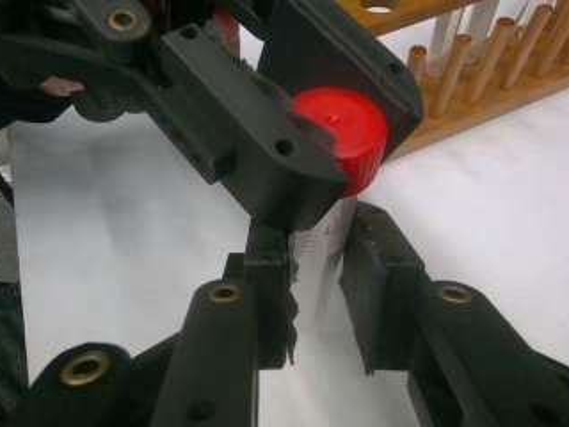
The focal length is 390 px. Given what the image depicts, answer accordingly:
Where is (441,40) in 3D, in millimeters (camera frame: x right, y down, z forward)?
(108, -119, 266)

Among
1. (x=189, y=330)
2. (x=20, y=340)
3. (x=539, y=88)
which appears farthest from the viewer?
(x=539, y=88)

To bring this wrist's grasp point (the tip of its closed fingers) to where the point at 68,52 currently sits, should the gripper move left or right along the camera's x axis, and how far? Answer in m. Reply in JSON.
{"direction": "left", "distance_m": 0.067}

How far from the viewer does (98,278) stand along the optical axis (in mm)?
227

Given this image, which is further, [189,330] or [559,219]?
[559,219]

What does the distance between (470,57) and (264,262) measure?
29.5 centimetres

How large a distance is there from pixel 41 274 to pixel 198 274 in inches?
3.82

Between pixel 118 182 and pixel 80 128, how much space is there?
2.93 inches

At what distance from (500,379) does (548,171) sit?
0.834ft

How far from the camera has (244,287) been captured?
71 millimetres

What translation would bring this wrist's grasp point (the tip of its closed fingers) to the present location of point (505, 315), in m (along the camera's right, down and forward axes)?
(0.108, 0.047, 0.089)

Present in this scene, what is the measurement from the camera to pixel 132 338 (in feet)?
0.673

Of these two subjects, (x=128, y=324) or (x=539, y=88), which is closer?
(x=128, y=324)

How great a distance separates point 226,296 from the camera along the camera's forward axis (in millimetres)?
72

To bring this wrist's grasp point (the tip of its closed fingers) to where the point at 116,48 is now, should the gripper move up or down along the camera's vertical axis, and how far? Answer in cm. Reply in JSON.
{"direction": "up", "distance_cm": 4.8}

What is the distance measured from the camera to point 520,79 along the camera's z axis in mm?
285

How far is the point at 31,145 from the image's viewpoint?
0.979 ft

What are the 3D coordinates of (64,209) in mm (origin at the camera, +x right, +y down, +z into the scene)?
(-149, -3, 259)

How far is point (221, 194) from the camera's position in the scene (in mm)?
259

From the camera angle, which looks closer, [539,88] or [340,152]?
[340,152]

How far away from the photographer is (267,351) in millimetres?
79

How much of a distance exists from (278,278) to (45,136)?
12.11 inches

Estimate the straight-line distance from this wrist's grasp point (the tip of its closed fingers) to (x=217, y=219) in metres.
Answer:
0.143

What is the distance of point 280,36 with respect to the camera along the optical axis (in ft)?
0.359

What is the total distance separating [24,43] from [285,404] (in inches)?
6.87

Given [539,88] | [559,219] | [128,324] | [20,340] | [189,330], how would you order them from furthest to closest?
[539,88] > [20,340] > [559,219] > [128,324] > [189,330]

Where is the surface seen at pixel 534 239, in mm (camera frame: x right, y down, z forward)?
(145, 15, 226)
